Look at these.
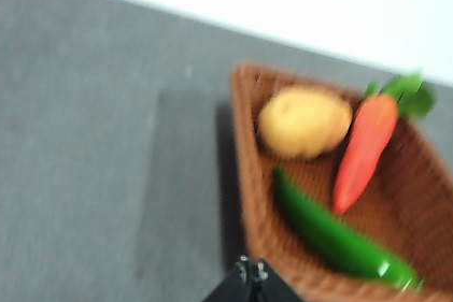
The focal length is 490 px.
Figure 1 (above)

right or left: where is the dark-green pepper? right
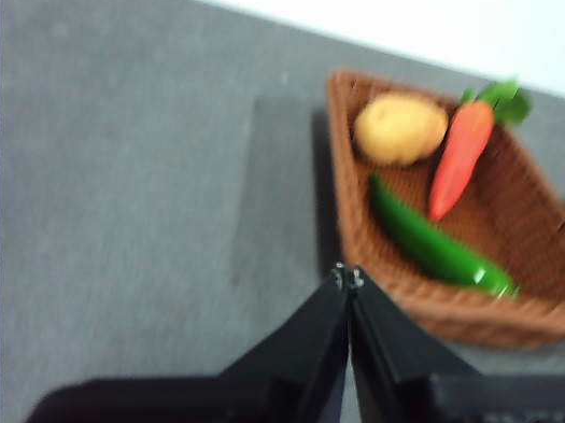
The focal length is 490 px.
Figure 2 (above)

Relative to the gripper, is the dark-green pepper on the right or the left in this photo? right
